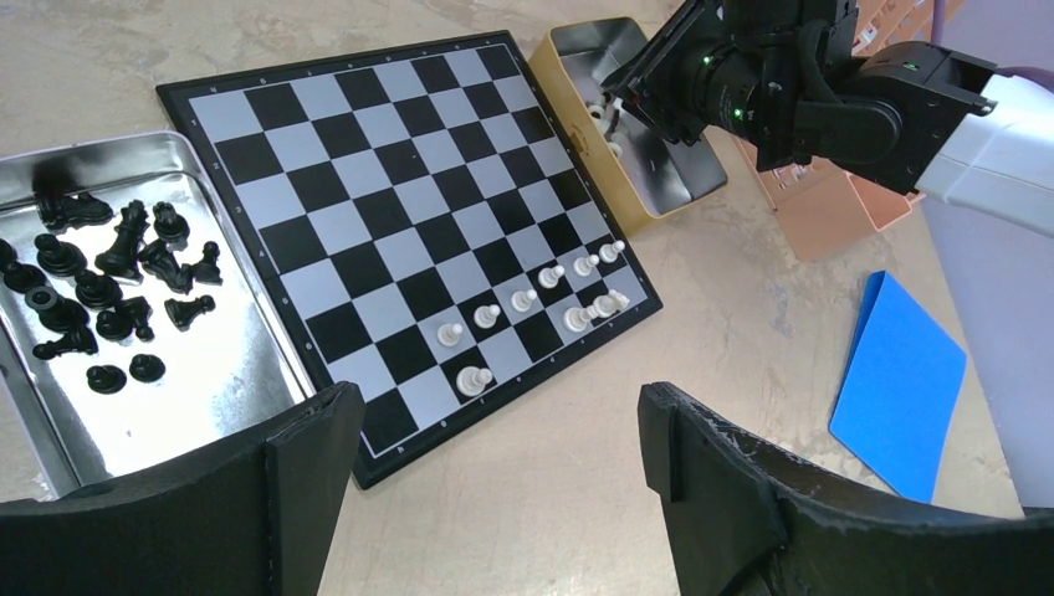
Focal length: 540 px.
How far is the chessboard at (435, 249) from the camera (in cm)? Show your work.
Physical size ≈ 27.9 cm
Edge pixels: (337, 58), (513, 399)
Apparent size = √((513 - 337)² + (399 - 58)²) = 384 px
Distance from the camera = focal length × physical size / apparent size = 540 × 27.9 / 384 = 39.2 cm
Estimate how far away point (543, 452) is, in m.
0.391
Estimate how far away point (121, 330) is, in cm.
29.1
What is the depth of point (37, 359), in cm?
27.6
